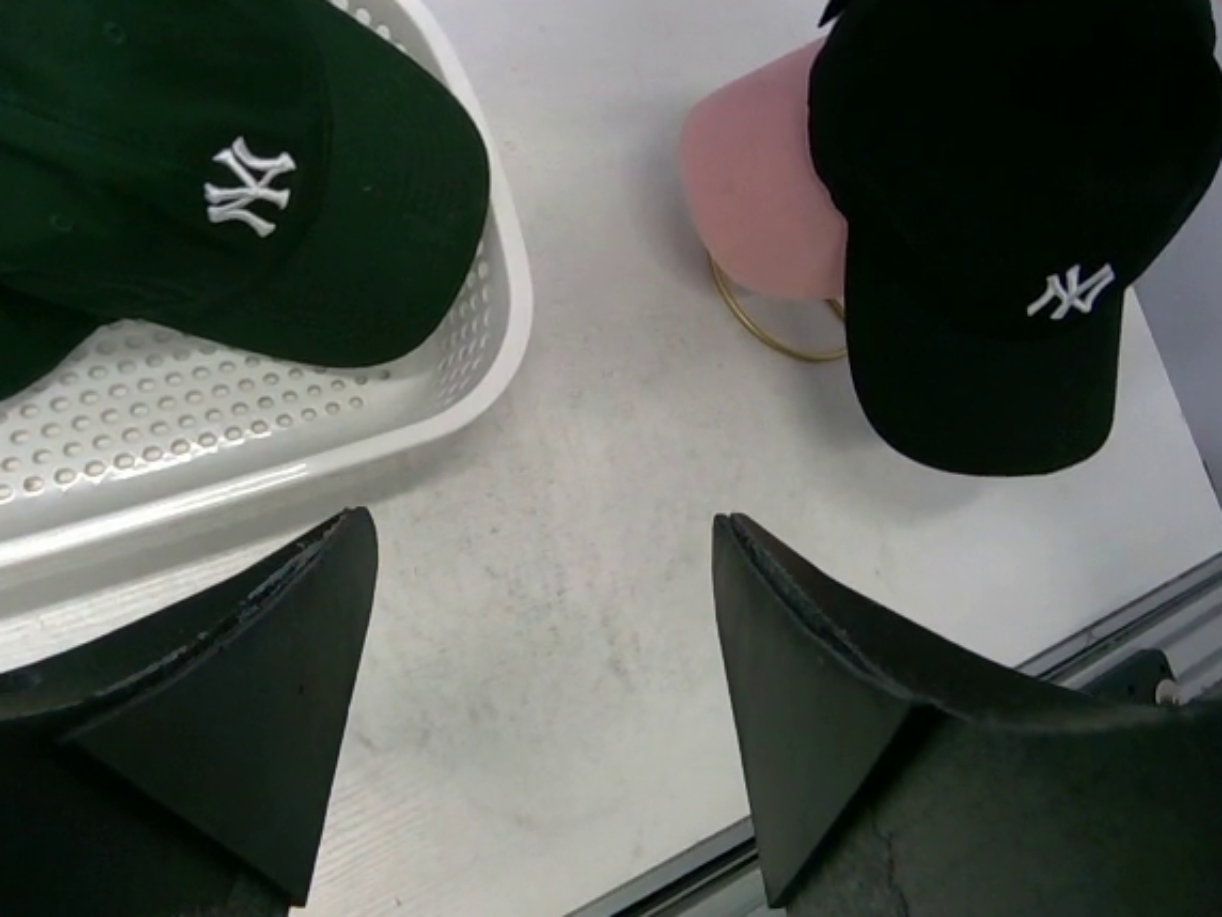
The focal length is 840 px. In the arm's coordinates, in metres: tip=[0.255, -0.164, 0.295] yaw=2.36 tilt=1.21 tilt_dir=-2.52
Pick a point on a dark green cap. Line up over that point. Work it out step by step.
Dark green cap: pixel (148, 131)
Where the gripper would land: (329, 616)
Gap right in the image ≈ -0.093 m
Gap up in the image ≈ 0.152 m
Image right, in the arm's axes = (cos(yaw), sin(yaw)) = (cos(2.36), sin(2.36)) = (-0.710, 0.704)
Image up, in the arm's axes = (-sin(yaw), cos(yaw)) = (-0.704, -0.710)
Move = gap right · image right + gap up · image up = -0.093 · (-0.710, 0.704) + 0.152 · (-0.704, -0.710) = (-0.041, -0.173) m
Target = tip + move = (0.255, -0.164) + (-0.041, -0.173) = (0.214, -0.337) m
Distance to move = √((-0.041)² + (-0.173)²) = 0.178 m
Already lined up (within 0.02 m)? 0.178 ≥ 0.02, so no
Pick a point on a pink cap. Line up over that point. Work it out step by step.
Pink cap: pixel (765, 219)
Where the gripper would land: (329, 616)
Gap right in the image ≈ 0.196 m
Gap up in the image ≈ 0.211 m
Image right, in the arm's axes = (cos(yaw), sin(yaw)) = (cos(2.36), sin(2.36)) = (-0.710, 0.704)
Image up, in the arm's axes = (-sin(yaw), cos(yaw)) = (-0.704, -0.710)
Move = gap right · image right + gap up · image up = 0.196 · (-0.710, 0.704) + 0.211 · (-0.704, -0.710) = (-0.288, -0.012) m
Target = tip + move = (0.255, -0.164) + (-0.288, -0.012) = (-0.033, -0.176) m
Distance to move = √((-0.288)² + (-0.012)²) = 0.288 m
Already lined up (within 0.02 m)? 0.288 ≥ 0.02, so no
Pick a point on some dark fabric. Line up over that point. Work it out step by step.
Dark fabric: pixel (1009, 142)
Where the gripper would land: (329, 616)
Gap right in the image ≈ 0.231 m
Gap up in the image ≈ 0.192 m
Image right, in the arm's axes = (cos(yaw), sin(yaw)) = (cos(2.36), sin(2.36)) = (-0.710, 0.704)
Image up, in the arm's axes = (-sin(yaw), cos(yaw)) = (-0.704, -0.710)
Move = gap right · image right + gap up · image up = 0.231 · (-0.710, 0.704) + 0.192 · (-0.704, -0.710) = (-0.299, 0.026) m
Target = tip + move = (0.255, -0.164) + (-0.299, 0.026) = (-0.044, -0.138) m
Distance to move = √((-0.299)² + 0.026²) = 0.300 m
Already lined up (within 0.02 m)? 0.300 ≥ 0.02, so no
